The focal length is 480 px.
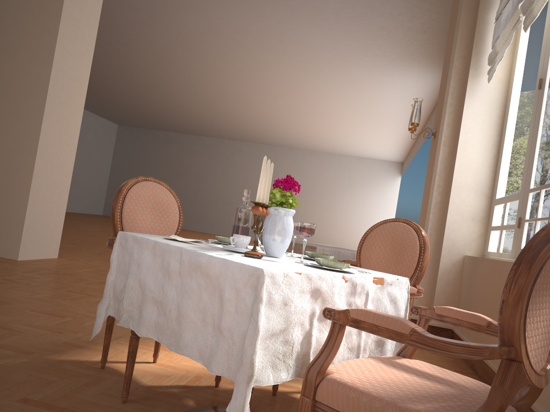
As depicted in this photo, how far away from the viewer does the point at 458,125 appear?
4.41 m

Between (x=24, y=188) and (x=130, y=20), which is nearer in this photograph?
(x=24, y=188)

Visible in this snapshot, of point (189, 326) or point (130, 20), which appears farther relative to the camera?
point (130, 20)

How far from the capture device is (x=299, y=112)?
43.7 ft

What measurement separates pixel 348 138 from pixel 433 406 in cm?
1505

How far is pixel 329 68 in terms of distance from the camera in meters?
9.38

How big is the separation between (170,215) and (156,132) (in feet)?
62.1

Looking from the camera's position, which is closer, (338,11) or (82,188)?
(338,11)

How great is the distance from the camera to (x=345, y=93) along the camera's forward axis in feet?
35.4

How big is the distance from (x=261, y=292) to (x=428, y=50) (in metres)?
7.56

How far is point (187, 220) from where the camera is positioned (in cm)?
2002

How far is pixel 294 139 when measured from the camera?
17410 mm

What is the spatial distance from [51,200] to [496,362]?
4.64 metres

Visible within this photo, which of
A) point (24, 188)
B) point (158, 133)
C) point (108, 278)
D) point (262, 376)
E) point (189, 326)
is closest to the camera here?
point (262, 376)

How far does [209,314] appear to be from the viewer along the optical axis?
4.38ft

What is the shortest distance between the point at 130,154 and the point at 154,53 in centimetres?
1110

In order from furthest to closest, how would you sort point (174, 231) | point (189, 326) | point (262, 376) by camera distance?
1. point (174, 231)
2. point (189, 326)
3. point (262, 376)

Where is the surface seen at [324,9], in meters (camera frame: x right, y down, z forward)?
(0.72, -2.94, 6.93)

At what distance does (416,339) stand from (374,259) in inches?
54.3

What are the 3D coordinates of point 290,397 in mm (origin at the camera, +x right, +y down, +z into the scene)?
(75, 877, 2243)

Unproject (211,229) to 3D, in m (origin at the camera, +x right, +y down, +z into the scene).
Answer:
(-2.63, 0.75, 19.81)

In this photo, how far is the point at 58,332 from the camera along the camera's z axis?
2678 millimetres

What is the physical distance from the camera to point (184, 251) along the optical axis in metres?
1.45
